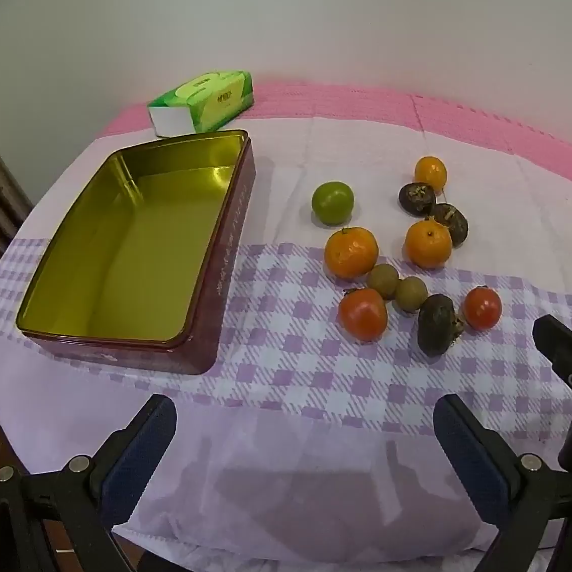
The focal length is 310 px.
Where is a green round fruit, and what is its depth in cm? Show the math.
Location: (332, 202)
Edges: (311, 204), (354, 204)
Apparent size = 354 - 311 = 43 px
True size: about 3.7 cm
Depth = focal length * true size / apparent size = 310 * 3.7 / 43 = 26.7 cm
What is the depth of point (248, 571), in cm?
13.7
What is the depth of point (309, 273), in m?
0.240
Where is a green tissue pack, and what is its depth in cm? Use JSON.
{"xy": [206, 99], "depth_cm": 32.8}
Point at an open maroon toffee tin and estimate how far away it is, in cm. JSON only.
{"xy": [234, 227], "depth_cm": 24.4}
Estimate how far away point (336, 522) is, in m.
0.150
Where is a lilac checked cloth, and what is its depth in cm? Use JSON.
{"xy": [307, 383], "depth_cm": 19.5}
